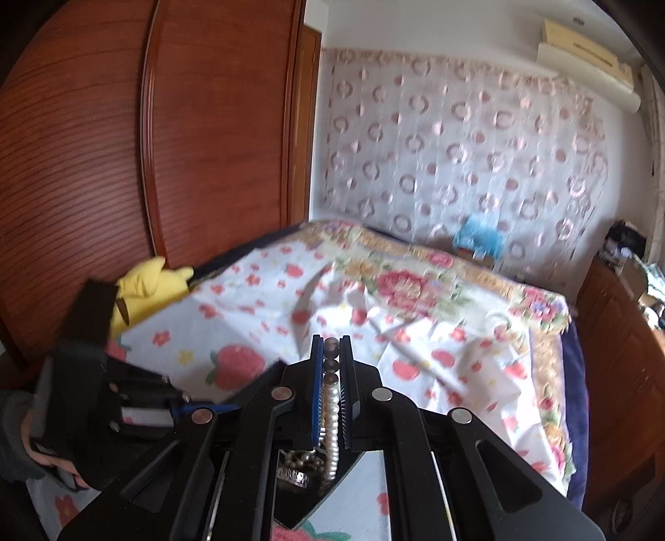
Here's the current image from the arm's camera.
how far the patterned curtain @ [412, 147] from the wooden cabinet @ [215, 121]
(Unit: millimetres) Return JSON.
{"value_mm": 1421}

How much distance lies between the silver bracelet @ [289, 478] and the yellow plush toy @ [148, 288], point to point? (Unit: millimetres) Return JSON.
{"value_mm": 581}

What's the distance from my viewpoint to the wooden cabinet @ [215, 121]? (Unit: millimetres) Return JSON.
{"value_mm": 763}

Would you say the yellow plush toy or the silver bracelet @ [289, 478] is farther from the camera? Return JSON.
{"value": "yellow plush toy"}

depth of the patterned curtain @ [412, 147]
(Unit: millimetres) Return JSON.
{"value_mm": 1653}

